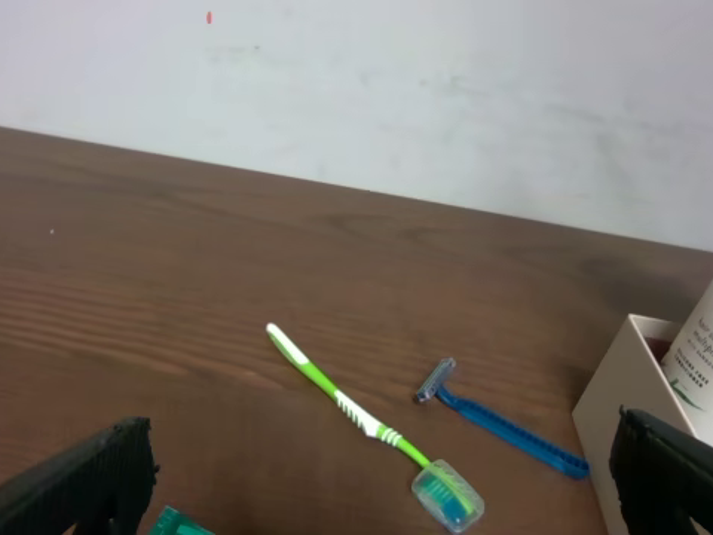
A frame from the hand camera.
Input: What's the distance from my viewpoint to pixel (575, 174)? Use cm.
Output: From where the picture was taken, pixel (575, 174) is about 58.6 centimetres away.
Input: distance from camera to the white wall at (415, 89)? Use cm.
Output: Along the camera's viewing axis, the white wall at (415, 89) is 55.2 centimetres out.
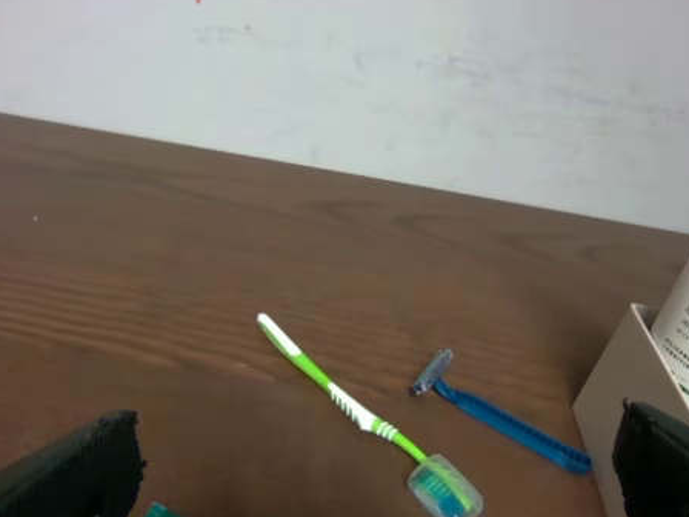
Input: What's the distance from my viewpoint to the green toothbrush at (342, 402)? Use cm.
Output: From where the picture was taken, the green toothbrush at (342, 402) is about 30.7 centimetres away.
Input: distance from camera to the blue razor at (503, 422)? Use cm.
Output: Along the camera's viewing axis, the blue razor at (503, 422) is 31.4 centimetres out.
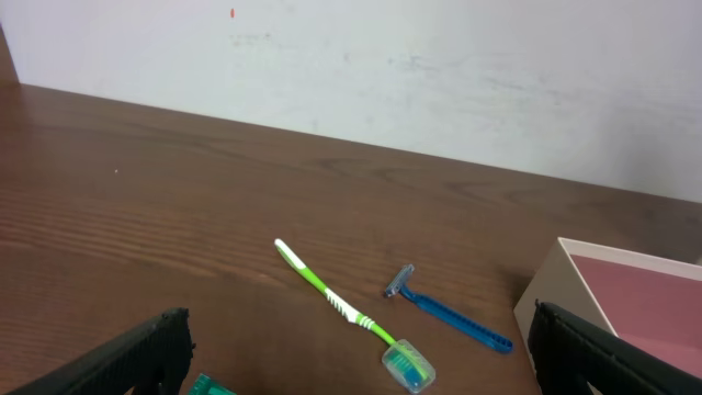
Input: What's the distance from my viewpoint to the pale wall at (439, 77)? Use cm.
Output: From where the picture was taken, the pale wall at (439, 77) is about 55.7 centimetres away.
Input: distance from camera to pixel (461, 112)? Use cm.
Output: Along the camera's viewing axis, pixel (461, 112) is 58.4 centimetres out.
